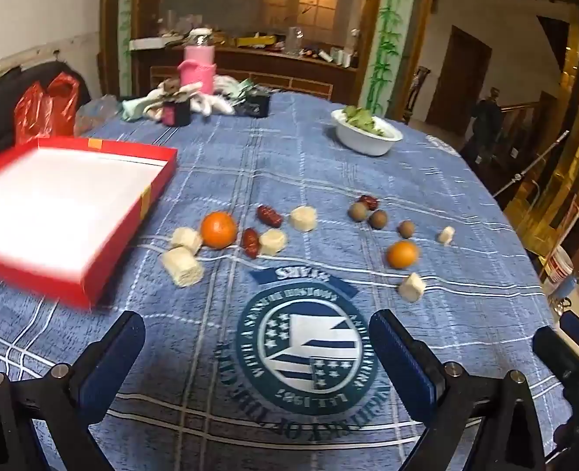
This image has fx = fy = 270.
Of pixel x=138, y=291 and pixel x=238, y=37, nearest the camera position is pixel x=138, y=291.
In camera coordinates, pixel x=205, y=374 has a depth of 15.8 centimetres.
Between pixel x=238, y=37 and pixel x=138, y=291, the distance is 137.1 centimetres.
